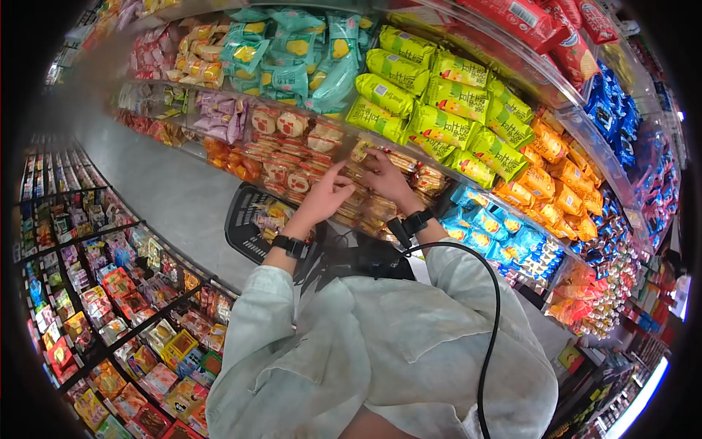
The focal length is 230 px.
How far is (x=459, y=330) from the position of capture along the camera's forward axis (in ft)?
0.76

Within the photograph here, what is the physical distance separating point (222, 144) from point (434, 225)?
2.618 feet

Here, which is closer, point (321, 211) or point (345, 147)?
point (321, 211)

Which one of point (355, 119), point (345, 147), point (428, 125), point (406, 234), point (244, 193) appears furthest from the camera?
point (244, 193)

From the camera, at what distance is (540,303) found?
61.0cm

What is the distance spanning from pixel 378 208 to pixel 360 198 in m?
0.21

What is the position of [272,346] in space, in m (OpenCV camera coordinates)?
(-0.145, 0.220, 0.330)

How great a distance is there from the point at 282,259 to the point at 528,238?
1.939ft

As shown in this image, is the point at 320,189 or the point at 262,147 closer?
the point at 320,189

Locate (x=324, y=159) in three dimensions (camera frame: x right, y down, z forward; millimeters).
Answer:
(-85, -169, 600)

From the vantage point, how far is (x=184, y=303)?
48.88 inches

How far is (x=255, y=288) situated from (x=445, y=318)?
29.8 cm

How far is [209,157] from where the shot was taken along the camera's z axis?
78.4cm

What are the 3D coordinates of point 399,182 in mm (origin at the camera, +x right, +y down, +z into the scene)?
(91, -81, 460)

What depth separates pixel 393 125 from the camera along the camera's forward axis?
346mm

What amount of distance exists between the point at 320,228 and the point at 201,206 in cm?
124.5

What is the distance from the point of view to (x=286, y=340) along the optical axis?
36.8cm

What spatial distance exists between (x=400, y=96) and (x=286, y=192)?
58.7 cm

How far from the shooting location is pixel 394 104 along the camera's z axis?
0.983 feet

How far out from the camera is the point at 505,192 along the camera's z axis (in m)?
0.35

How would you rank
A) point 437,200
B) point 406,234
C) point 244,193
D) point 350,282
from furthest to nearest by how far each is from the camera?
point 244,193 → point 437,200 → point 406,234 → point 350,282

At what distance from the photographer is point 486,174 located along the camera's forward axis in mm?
350

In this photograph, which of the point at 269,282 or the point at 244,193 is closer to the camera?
the point at 269,282
